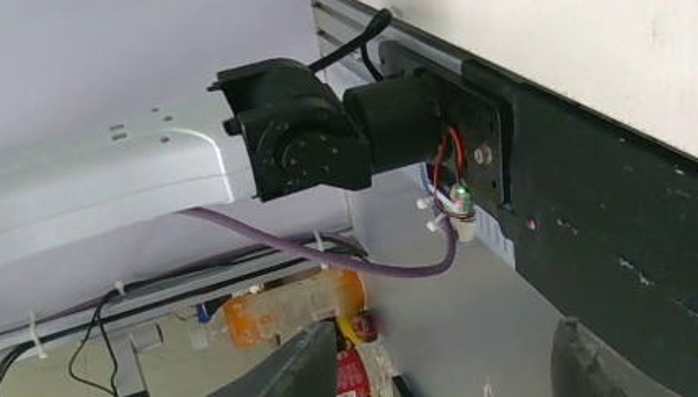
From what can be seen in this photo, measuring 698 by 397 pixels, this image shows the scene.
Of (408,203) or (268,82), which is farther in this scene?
(408,203)

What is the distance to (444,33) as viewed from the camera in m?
0.474

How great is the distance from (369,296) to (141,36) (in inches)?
15.48

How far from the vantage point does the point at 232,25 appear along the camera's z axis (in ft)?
2.502

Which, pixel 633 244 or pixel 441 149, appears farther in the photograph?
pixel 441 149

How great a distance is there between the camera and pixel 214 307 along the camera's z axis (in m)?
0.877

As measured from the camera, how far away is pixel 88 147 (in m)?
0.423

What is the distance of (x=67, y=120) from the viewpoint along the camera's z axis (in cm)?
74.9

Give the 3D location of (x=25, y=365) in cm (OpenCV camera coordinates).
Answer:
(-34.7, 18.3, 80.9)

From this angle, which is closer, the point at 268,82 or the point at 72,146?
the point at 72,146

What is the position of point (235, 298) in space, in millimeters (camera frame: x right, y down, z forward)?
(-134, 123, 880)

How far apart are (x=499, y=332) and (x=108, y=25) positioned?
1.575 ft

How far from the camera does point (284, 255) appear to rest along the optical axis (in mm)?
865

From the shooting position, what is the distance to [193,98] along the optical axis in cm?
46.6

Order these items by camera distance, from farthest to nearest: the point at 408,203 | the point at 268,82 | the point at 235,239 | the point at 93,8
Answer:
the point at 235,239, the point at 93,8, the point at 408,203, the point at 268,82

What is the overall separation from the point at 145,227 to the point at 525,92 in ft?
1.745

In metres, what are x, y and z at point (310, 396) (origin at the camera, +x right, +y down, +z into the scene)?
(-0.006, 0.033, 0.117)

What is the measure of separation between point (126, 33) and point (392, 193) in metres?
0.304

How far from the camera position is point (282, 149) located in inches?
17.83

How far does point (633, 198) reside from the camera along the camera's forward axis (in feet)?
1.050

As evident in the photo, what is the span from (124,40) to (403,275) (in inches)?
15.10

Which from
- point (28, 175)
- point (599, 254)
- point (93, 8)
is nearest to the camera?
point (599, 254)

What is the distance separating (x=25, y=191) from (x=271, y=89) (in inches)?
6.15
